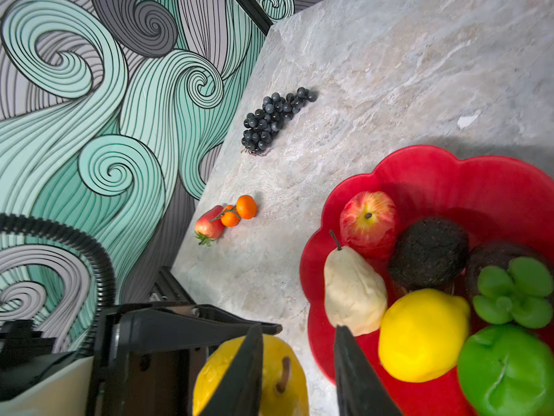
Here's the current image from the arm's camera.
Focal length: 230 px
1. Depth of the spot at pixel (299, 328) from the viewer? (Unit: centimetres) Use a full sentence.
In this image, the depth of the spot at pixel (299, 328) is roughly 33.0 cm.
2. Depth comparison between the spot at pixel (85, 228) and the spot at pixel (392, 326): which is farther? Use a full sentence.
For the spot at pixel (85, 228) versus the spot at pixel (392, 326), the deeper object is the spot at pixel (85, 228).
3. Between the spot at pixel (512, 36) and the spot at pixel (135, 289), how far is it? (Unit: centimetres) Use a full sentence.
Going straight from the spot at pixel (135, 289) to the spot at pixel (512, 36) covers 86.0 cm.
4. Tell me by how much the spot at pixel (135, 289) is farther from the camera than the spot at pixel (512, 36). (Unit: centimetres) Use a full sentence.
The depth of the spot at pixel (135, 289) exceeds that of the spot at pixel (512, 36) by 41.6 cm.
5. How much distance separates the camera from the spot at pixel (175, 212)? (Unit: centimetres) Use a full sentence.
Looking through the camera, the spot at pixel (175, 212) is about 68.3 cm away.
